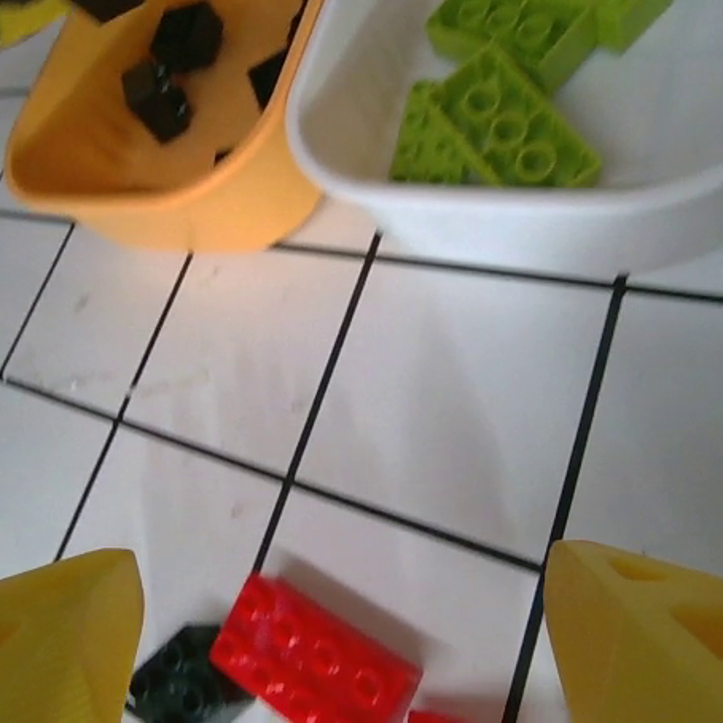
Prompt: Seen from the reverse side of a transparent slide of this photo, which side of the red brick seen at (314, 652) is the black brick seen at (188, 683) on: right or left?
Response: right

Prompt: Which way do you tap the red brick seen at (314, 652), right or left in this view, to open the gap between it and the black brick seen at (188, 683)?
Response: right

